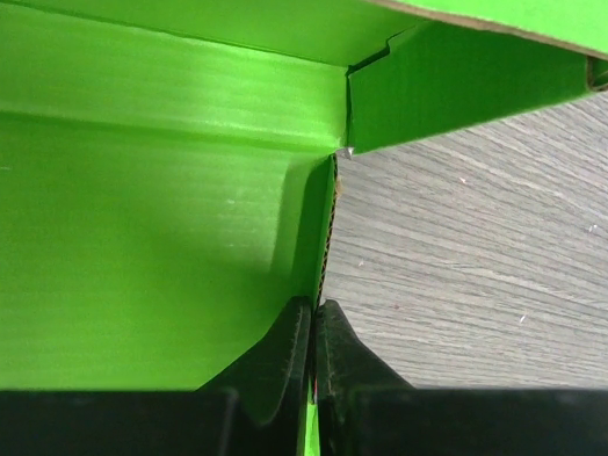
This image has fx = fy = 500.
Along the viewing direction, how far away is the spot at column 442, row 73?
10.9 centimetres
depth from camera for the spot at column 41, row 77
11.4 centimetres
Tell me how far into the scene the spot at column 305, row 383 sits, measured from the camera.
10.6 centimetres
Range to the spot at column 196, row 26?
11.8 centimetres
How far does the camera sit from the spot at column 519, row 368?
20.0 centimetres
